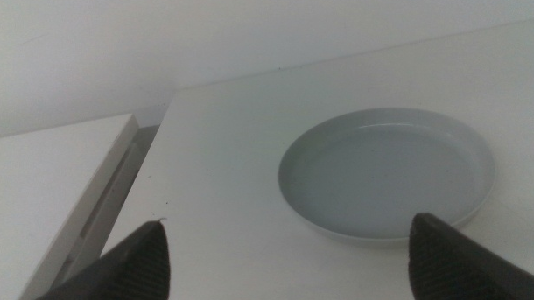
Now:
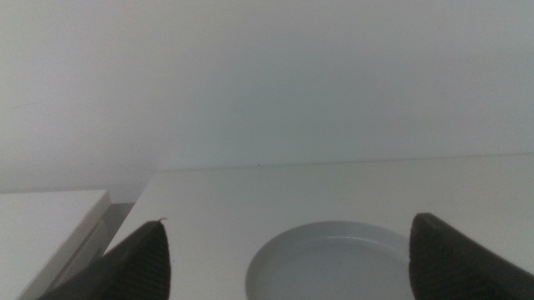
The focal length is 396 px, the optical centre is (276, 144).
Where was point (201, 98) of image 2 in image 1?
[207, 2]
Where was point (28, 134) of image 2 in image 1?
[43, 69]
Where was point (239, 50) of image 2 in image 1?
out of view
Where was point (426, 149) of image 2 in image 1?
[462, 21]
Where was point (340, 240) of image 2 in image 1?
[373, 129]
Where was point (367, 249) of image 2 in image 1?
[402, 134]
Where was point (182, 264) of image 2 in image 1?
[214, 172]
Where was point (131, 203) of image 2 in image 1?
[157, 125]
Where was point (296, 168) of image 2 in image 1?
[319, 65]
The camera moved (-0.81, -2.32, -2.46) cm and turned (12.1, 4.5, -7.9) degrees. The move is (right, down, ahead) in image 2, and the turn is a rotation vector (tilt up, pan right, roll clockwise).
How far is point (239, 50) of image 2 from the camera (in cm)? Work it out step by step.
Match in image 1: out of view, so can't triangulate
Depth by eye ≈ 58.6 cm
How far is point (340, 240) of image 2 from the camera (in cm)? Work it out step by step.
Match in image 1: (373, 129)
Lens distortion: small
Without the rotation = (373, 129) rotated by (-12.1, -4.5, 7.9) degrees = (337, 224)
Disparity in y = 224 - 240 = -16 px
Pixels from centre = 224 - 144 = 80 px
Depth = (focal length · move down - pixels from centre · move ahead) / disparity = (396 · (-2.32) - 80 · (-2.46)) / (-16) = (-918.72 - (-196.8)) / (-16) = -721.92 / (-16) = 45.1 cm
